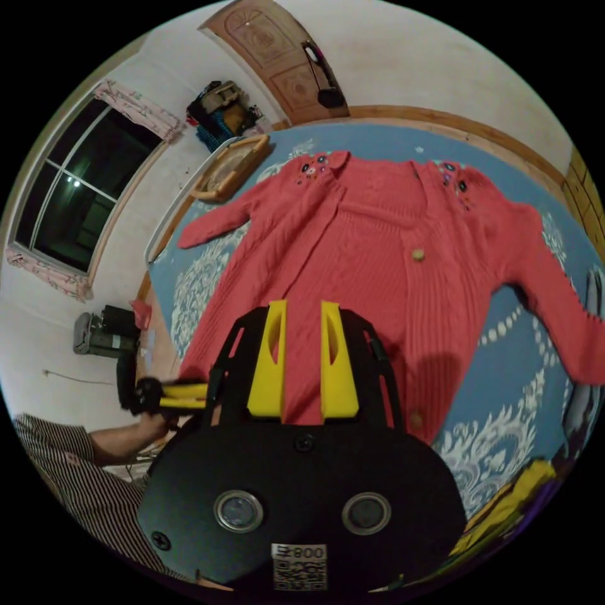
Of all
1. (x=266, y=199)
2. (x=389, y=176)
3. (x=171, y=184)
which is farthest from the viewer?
(x=171, y=184)

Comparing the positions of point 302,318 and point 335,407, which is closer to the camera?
point 335,407

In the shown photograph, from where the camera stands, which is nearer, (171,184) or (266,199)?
(266,199)

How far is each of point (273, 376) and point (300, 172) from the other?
1.562 ft

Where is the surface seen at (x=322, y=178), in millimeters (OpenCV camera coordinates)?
(48, -274, 311)

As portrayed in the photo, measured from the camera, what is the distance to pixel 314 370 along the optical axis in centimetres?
24.0

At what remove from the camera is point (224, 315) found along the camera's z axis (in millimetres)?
365

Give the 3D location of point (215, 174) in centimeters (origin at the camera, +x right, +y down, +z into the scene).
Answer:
(-38.5, -61.0, 61.3)

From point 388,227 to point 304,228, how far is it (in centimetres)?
15.7

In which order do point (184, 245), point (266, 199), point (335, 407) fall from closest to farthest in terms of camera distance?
point (335, 407)
point (266, 199)
point (184, 245)

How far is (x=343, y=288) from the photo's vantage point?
0.26 m

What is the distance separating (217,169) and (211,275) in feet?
1.99

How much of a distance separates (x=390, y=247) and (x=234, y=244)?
387 millimetres

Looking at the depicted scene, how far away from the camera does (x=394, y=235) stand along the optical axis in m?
0.25

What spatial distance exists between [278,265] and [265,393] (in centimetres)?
28.7

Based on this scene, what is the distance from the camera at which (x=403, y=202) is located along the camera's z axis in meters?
0.25

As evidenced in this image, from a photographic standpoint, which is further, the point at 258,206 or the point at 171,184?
the point at 171,184

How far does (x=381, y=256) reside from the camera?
25.1cm

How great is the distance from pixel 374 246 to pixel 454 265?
128mm

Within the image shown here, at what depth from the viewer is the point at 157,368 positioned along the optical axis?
158.9 centimetres

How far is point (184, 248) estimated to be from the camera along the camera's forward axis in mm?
593

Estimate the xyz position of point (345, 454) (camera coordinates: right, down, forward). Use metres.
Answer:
(0.014, 0.044, 0.041)

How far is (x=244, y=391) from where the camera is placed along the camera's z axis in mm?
65
